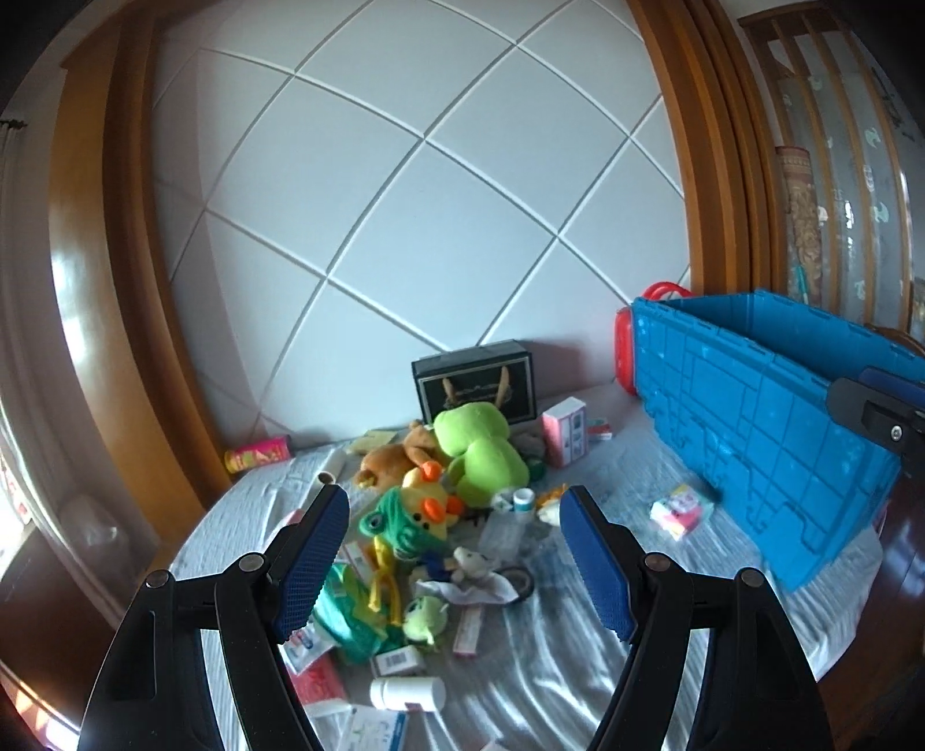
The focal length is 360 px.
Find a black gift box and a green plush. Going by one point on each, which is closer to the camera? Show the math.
Black gift box: pixel (470, 371), depth ≈ 81.0 cm
Green plush: pixel (473, 431), depth ≈ 63.4 cm
Comparison: 63.4 < 81.0
Closer: green plush
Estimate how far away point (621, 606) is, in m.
0.064
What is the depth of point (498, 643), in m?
0.376
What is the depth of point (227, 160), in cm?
63.2
